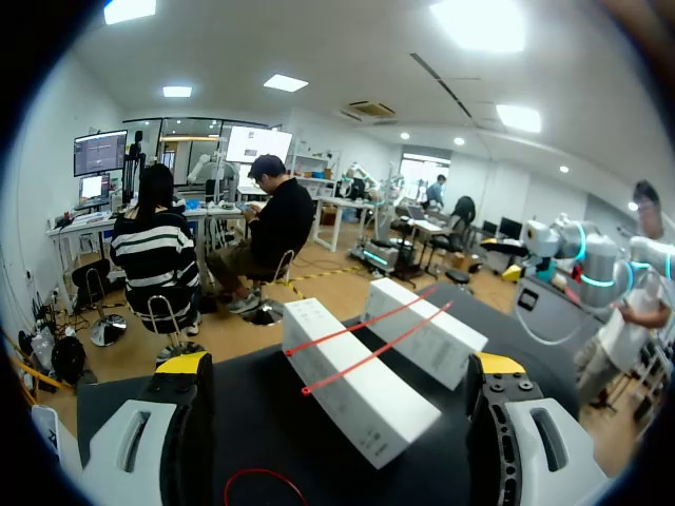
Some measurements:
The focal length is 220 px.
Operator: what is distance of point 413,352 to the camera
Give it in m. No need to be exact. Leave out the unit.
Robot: 0.41
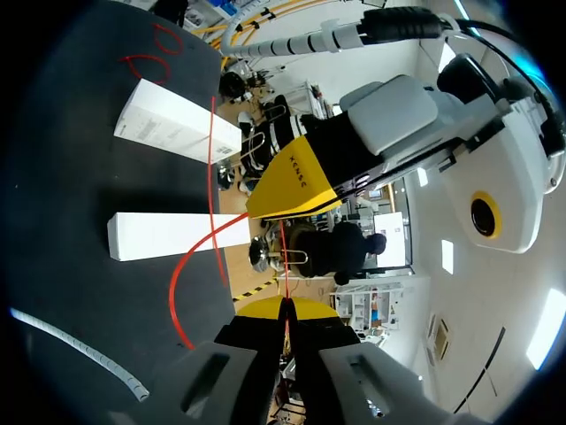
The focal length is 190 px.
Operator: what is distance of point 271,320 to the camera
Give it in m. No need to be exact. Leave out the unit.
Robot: 0.07
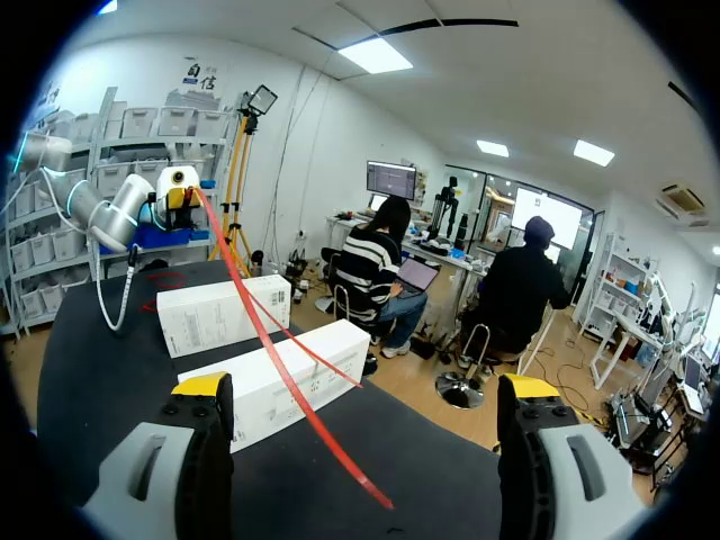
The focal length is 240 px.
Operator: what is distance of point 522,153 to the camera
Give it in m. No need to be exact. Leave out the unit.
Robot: 3.28
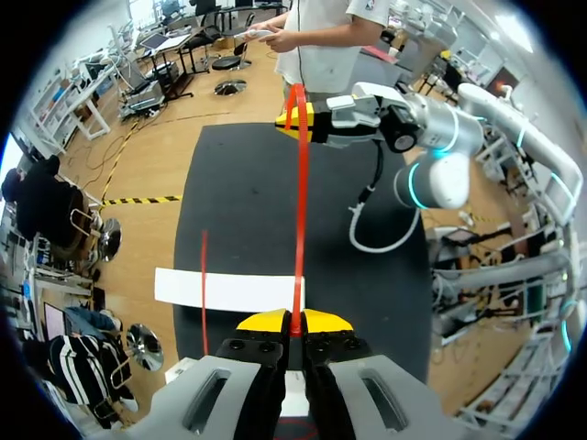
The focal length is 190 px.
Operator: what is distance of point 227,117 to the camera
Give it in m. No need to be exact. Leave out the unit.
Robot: 1.53
